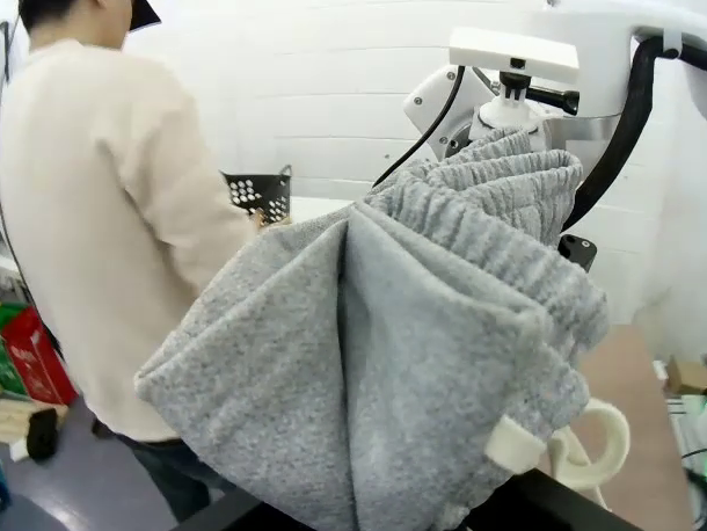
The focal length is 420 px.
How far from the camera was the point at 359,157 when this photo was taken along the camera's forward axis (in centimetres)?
172.8

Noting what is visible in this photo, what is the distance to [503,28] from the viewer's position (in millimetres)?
1375

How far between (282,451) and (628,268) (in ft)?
6.176

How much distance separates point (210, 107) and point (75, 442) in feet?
5.519

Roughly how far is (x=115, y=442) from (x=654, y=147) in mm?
2542

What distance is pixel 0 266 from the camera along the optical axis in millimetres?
1395

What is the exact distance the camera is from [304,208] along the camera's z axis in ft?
4.486

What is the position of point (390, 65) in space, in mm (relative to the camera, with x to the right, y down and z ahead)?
(148, -799, 1545)

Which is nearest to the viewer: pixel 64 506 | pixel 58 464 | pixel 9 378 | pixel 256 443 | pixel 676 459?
pixel 256 443

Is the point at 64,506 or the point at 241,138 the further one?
the point at 241,138

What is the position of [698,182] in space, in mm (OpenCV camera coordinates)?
(1412, -347, 1274)

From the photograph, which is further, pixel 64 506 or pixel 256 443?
pixel 64 506

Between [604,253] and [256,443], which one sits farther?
[604,253]

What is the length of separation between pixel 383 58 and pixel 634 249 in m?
1.310

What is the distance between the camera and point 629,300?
62.59 inches

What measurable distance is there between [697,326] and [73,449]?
2943mm

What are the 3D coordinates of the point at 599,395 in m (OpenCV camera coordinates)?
(0.411, 0.214, 0.591)

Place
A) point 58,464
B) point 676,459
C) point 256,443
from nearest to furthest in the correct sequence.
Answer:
point 256,443, point 676,459, point 58,464

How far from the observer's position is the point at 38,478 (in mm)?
1266

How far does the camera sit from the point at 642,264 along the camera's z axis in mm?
1508

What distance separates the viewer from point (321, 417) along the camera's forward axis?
0.091 metres

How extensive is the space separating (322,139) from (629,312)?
62.18 inches

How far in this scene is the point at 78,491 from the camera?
1.255m
